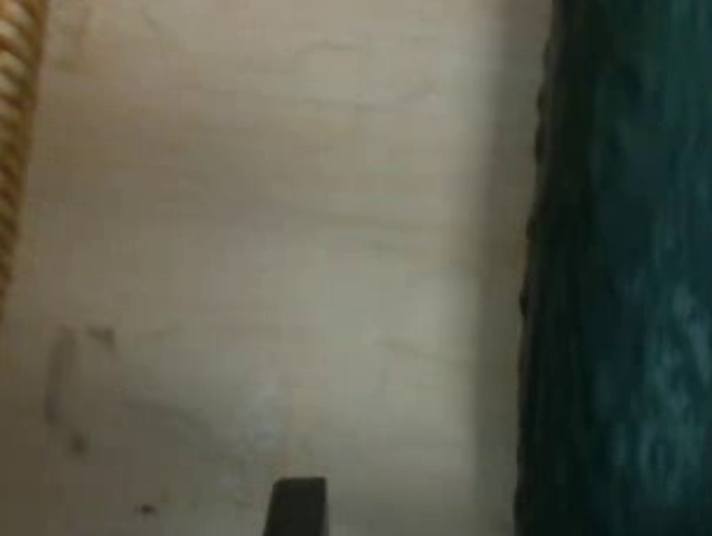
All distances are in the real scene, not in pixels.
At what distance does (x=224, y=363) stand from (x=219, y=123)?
0.139ft

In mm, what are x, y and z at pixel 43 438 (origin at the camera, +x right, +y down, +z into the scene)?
(-52, 29, 240)

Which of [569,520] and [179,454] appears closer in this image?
[569,520]

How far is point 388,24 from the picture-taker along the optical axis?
0.835 ft

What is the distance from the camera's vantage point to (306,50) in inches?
9.97

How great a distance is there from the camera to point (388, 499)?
23.8 cm

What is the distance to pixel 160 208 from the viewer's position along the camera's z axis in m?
0.25

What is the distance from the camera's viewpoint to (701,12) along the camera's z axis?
219 millimetres

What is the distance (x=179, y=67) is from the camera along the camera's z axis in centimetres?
25.2

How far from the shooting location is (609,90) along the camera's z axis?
21.9 cm

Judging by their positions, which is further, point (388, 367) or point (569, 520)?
point (388, 367)

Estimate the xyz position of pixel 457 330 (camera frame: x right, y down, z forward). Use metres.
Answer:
(0.017, 0.011, 0.244)

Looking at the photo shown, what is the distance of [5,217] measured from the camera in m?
0.17

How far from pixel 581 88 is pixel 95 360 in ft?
0.30

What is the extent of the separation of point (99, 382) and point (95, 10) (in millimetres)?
65

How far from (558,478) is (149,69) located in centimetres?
10.2

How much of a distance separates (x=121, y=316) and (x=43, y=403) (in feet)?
0.06

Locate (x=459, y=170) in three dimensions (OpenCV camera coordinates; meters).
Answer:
(0.018, -0.017, 0.249)

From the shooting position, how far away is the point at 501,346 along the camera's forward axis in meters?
0.24

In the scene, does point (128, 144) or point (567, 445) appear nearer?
point (567, 445)
